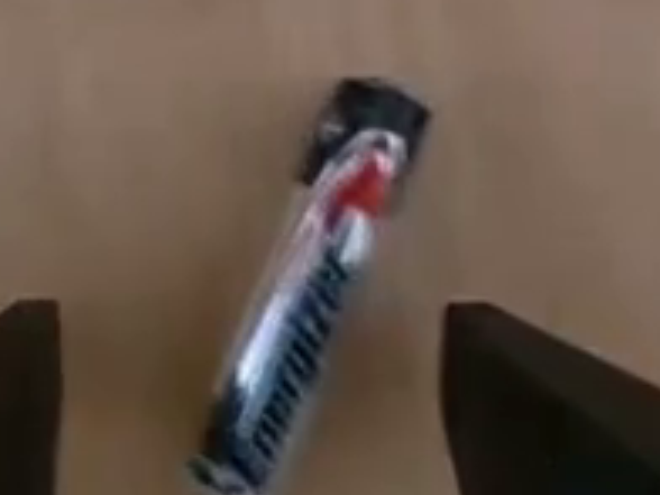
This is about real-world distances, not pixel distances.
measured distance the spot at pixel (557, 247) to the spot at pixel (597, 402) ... 0.038m
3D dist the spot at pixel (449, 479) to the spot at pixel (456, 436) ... 0.011m
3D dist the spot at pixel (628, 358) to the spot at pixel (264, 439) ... 0.040m
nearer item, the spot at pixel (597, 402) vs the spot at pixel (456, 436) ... the spot at pixel (597, 402)
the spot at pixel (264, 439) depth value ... 0.111m
